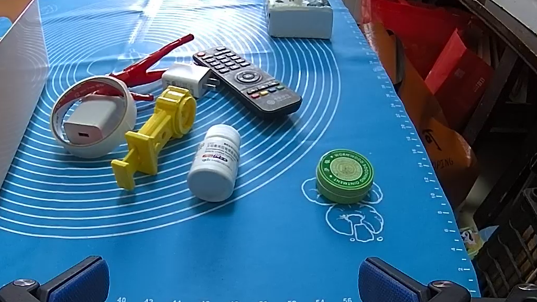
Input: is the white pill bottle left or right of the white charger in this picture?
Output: right
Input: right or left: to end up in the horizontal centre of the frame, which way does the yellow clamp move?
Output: right
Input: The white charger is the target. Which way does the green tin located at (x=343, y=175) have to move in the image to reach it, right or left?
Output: left
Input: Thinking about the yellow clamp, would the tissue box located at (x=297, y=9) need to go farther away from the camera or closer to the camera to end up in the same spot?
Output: closer
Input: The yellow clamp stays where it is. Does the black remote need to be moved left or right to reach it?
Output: left
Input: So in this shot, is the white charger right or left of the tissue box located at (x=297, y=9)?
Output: left
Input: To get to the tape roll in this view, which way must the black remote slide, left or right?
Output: left
